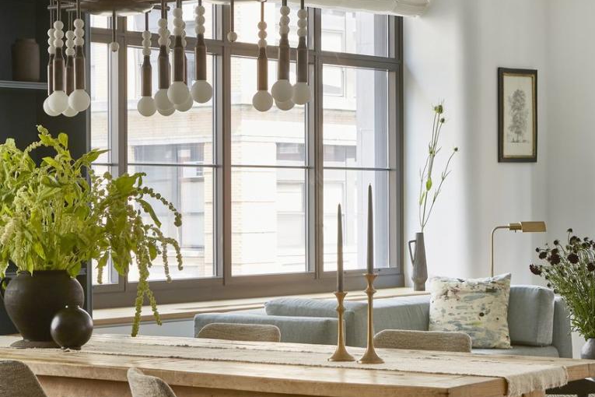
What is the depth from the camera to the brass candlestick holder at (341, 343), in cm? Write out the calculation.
Edge pixels: (342, 291), (341, 362)
Actual size across the view ≈ 22.9 cm
Apparent size = √((342 − 341)² + (362 − 291)²) = 71 px
Focal length ≈ 1310 px
Distance = focal length × actual size / apparent size = 1310 × 22.9 / 71 = 422.5 cm
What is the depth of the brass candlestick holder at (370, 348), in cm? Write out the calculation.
Edge pixels: (366, 274), (373, 365)
Actual size across the view ≈ 28.5 cm
Apparent size = √((373 − 366)² + (365 − 274)²) = 91 px
Distance = focal length × actual size / apparent size = 1310 × 28.5 / 91 = 410.3 cm
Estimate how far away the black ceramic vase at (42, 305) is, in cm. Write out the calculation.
Edge pixels: (2, 298), (84, 298)
Actual size across the view ≈ 29.7 cm
Apparent size = 84 − 2 = 82 px
Distance = focal length × actual size / apparent size = 1310 × 29.7 / 82 = 474.5 cm
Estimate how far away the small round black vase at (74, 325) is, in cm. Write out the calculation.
Edge pixels: (72, 305), (72, 350)
Actual size across the view ≈ 15.7 cm
Apparent size = 350 − 305 = 45 px
Distance = focal length × actual size / apparent size = 1310 × 15.7 / 45 = 457.0 cm
